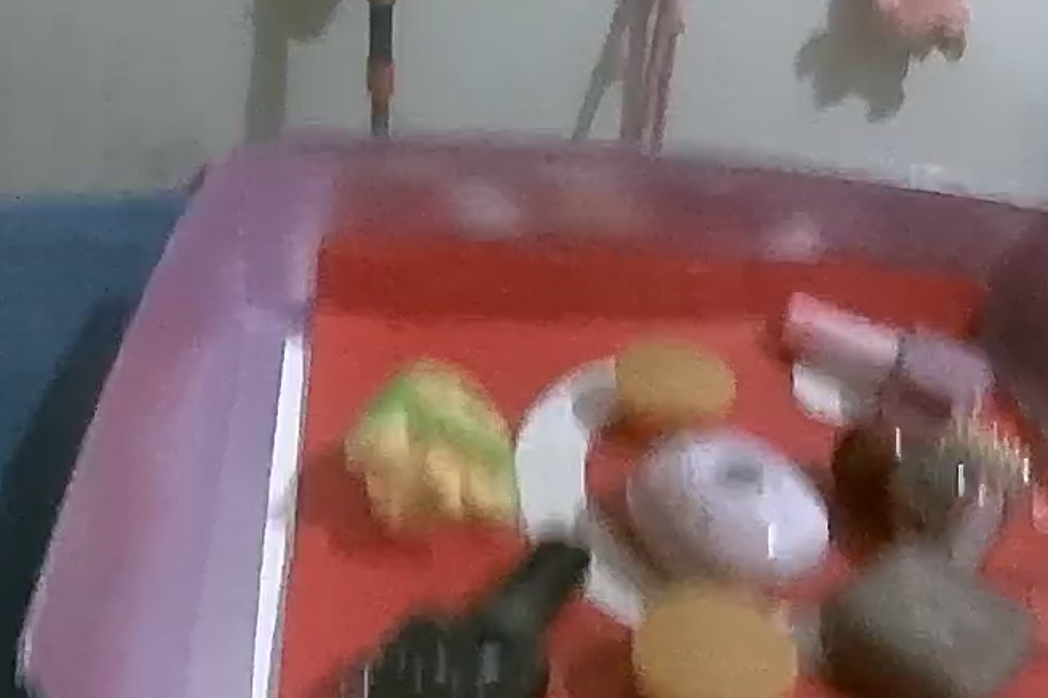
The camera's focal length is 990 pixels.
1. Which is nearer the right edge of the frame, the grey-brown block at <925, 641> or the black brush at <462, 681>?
The grey-brown block
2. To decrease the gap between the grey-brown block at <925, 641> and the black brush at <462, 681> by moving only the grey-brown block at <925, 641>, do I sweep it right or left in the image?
Left
